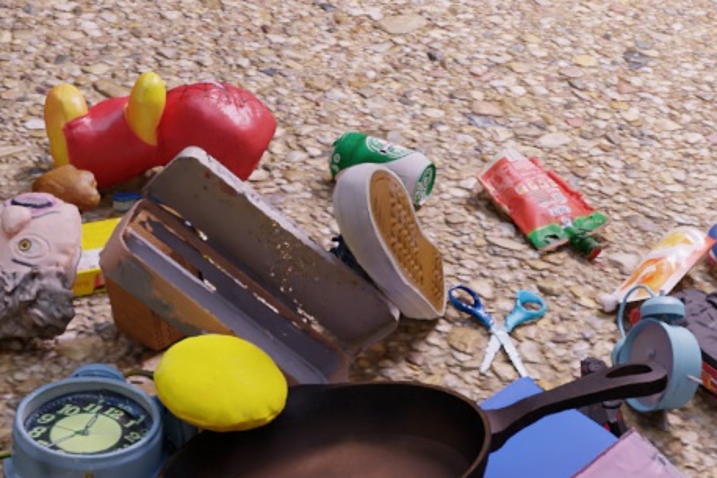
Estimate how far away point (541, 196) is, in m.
1.368
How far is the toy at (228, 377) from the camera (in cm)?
101.8
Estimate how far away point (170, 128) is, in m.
1.303
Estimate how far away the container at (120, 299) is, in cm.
115.8
